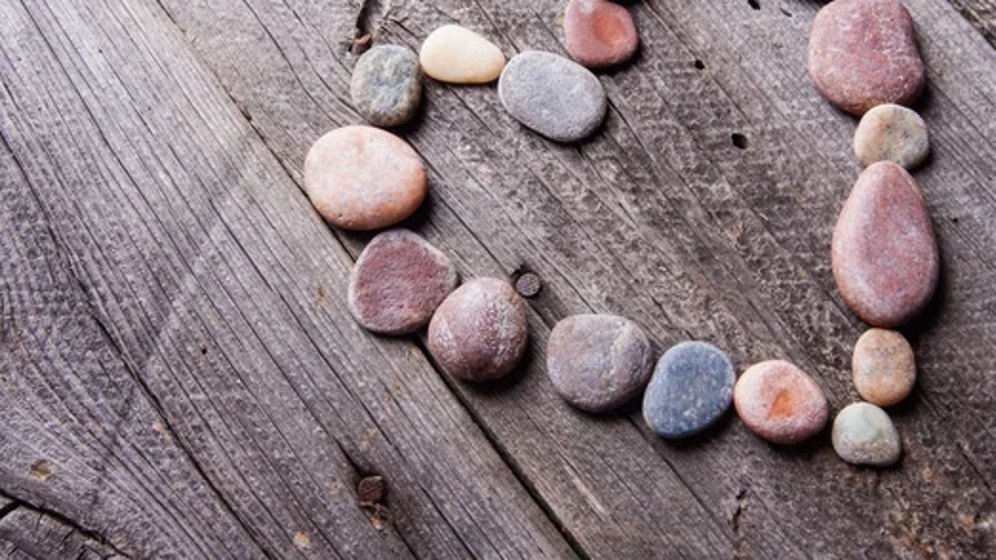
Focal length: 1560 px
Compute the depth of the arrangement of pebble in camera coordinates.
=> 54.9 cm
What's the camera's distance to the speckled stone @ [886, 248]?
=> 53.1 cm
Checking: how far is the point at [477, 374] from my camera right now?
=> 53.1 cm
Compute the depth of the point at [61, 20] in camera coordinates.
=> 56.5 cm
